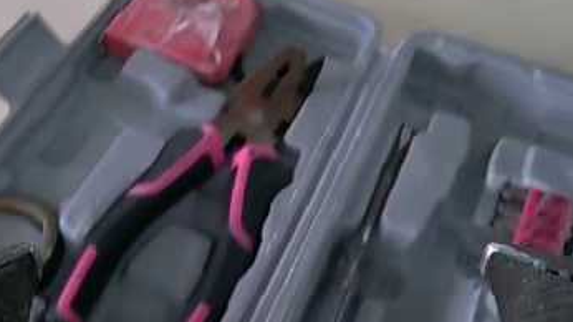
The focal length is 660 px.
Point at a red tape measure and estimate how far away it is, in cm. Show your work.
Location: (182, 15)
Endpoints: (128, 3), (251, 39)
Apparent size = √((251 - 128)² + (39 - 3)²) = 128 px
Physical size ≈ 5.8 cm
Depth = focal length · physical size / apparent size = 660 · 5.8 / 128 = 29.9 cm
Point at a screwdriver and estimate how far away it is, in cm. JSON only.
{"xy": [360, 256], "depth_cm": 23.8}
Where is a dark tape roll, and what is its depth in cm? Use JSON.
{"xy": [5, 228], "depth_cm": 24.6}
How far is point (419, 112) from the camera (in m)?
0.275
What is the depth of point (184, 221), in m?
0.249
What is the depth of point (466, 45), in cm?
28.2
